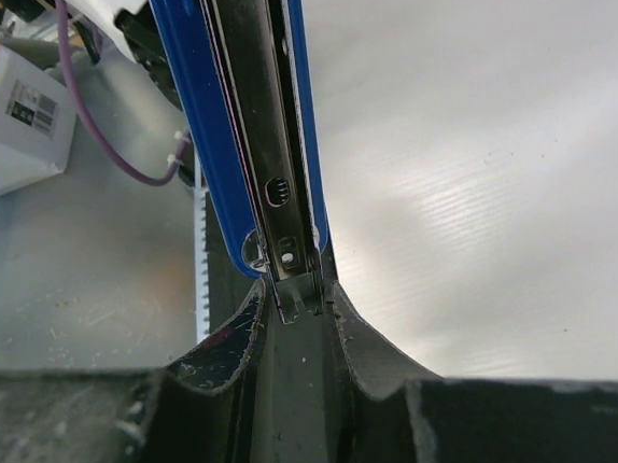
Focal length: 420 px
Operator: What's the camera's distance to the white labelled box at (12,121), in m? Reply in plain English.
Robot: In this image, the depth of the white labelled box at (12,121) is roughly 0.479 m.
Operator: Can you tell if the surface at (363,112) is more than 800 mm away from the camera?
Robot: no
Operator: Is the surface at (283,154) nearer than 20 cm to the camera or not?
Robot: yes
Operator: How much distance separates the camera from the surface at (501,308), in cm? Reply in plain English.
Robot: Seen from the camera, the surface at (501,308) lies at a depth of 26.0 cm.
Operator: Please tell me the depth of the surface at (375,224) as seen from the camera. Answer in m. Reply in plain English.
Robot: From where the picture was taken, the surface at (375,224) is about 0.319 m away.
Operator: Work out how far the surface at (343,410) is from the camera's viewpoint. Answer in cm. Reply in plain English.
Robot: From the lens, the surface at (343,410) is about 6.1 cm away.
